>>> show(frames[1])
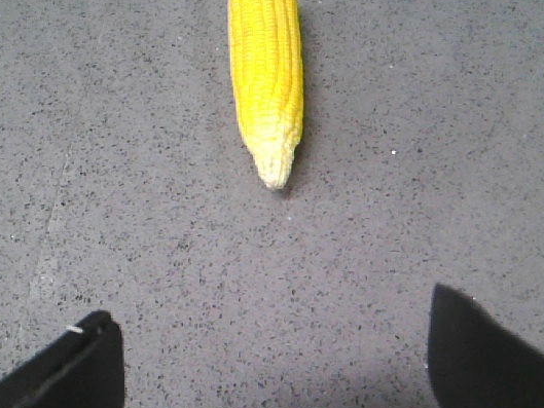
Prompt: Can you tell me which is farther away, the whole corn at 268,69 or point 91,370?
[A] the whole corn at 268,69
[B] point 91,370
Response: [A] the whole corn at 268,69

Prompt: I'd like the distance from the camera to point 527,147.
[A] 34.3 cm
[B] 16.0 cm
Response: [A] 34.3 cm

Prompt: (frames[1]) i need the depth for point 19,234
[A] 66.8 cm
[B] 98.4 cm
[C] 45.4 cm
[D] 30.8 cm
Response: [D] 30.8 cm

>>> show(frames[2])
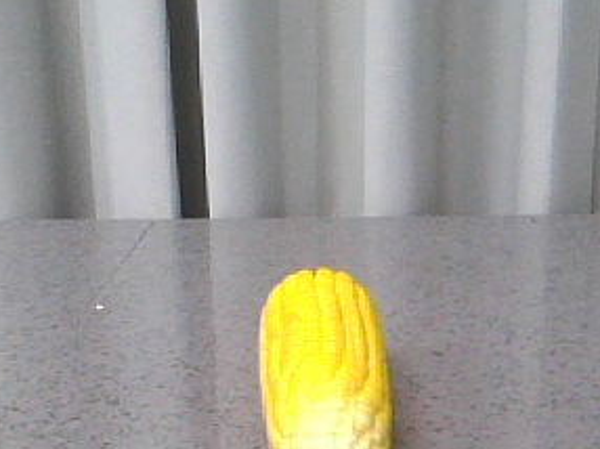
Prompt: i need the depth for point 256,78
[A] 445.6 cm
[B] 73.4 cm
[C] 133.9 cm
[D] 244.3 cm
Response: [B] 73.4 cm

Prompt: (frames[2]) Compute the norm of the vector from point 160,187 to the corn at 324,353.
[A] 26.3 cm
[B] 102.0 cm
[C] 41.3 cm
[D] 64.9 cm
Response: [C] 41.3 cm

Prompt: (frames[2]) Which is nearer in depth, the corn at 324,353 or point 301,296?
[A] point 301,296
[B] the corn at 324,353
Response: [B] the corn at 324,353

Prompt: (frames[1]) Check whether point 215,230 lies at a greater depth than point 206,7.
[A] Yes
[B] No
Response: [B] No

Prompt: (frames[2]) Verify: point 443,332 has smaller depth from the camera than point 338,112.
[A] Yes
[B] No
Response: [A] Yes

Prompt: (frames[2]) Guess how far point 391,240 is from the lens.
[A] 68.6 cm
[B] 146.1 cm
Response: [A] 68.6 cm

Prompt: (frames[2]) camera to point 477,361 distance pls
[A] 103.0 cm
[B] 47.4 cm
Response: [B] 47.4 cm

